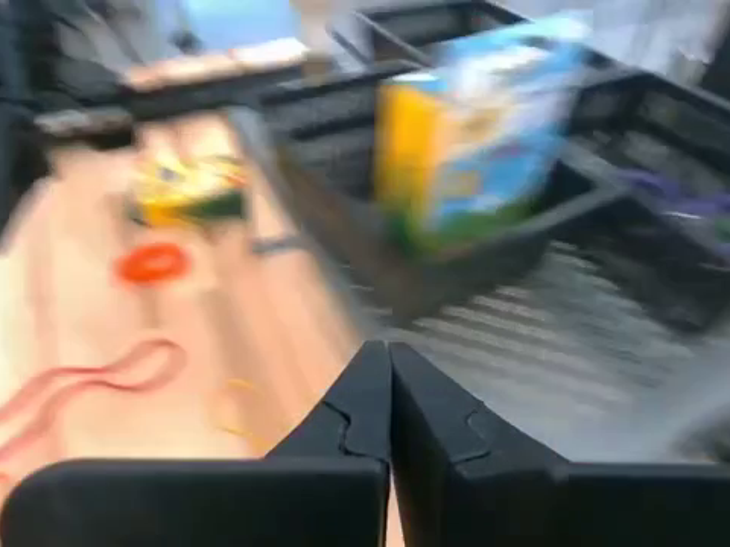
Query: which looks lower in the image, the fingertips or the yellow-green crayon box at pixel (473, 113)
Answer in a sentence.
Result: The fingertips are lower in the image.
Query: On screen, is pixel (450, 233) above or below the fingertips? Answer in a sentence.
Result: Pixel (450, 233) appears above the fingertips in the 2D image.
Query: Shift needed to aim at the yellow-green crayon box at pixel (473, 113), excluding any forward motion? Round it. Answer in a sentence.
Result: Before approaching the yellow-green crayon box at pixel (473, 113), the arm must first move 3 cm right and 5 cm up.
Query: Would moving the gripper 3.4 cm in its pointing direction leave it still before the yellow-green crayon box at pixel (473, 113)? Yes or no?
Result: Yes
